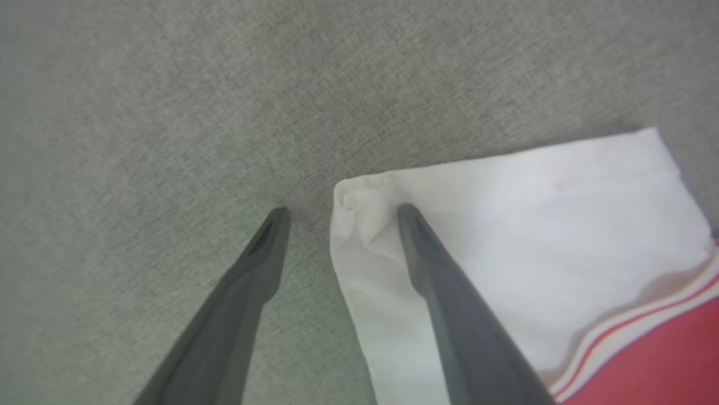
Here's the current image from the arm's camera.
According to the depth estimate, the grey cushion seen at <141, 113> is 10 centimetres from the camera.
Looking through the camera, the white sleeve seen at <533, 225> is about 10 centimetres away.
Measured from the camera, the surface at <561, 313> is 11 centimetres away.
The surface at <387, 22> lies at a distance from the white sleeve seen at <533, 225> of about 9 centimetres.
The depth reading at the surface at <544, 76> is 9 centimetres.
